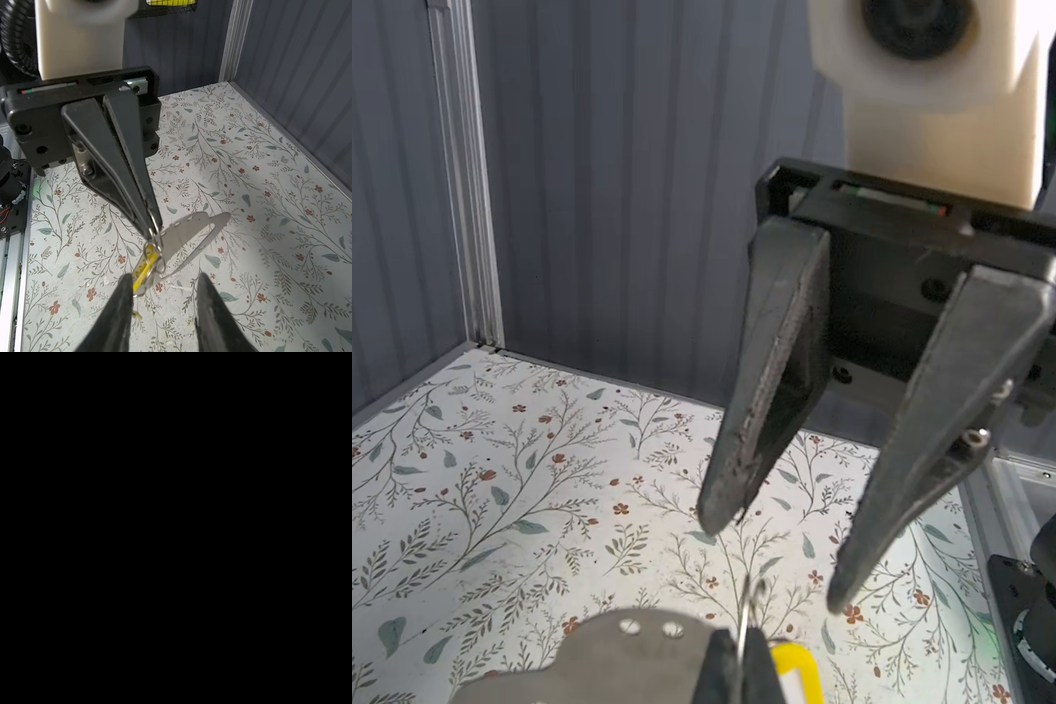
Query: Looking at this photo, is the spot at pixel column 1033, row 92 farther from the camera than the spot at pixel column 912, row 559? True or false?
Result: False
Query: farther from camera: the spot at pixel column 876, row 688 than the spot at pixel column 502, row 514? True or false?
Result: False
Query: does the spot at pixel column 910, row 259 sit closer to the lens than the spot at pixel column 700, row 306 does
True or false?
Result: True
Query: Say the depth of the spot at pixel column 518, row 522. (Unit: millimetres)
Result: Maybe 504mm.
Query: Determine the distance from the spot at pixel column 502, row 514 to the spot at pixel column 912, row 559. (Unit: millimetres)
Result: 426mm
